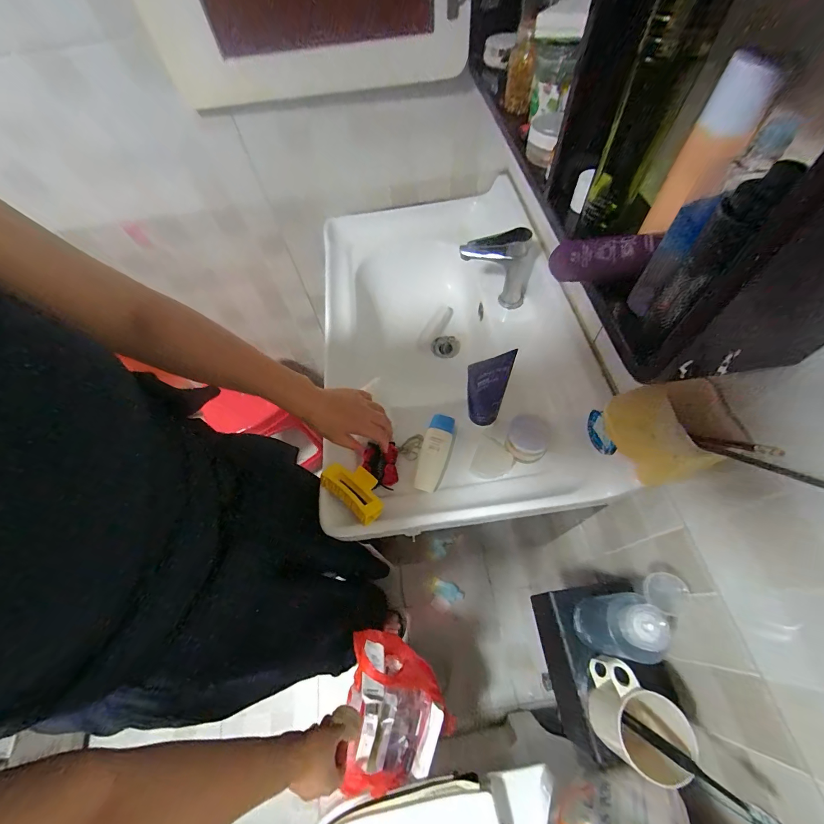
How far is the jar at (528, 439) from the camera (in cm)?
57.2
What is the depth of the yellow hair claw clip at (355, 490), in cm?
52.9
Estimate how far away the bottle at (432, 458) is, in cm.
59.0
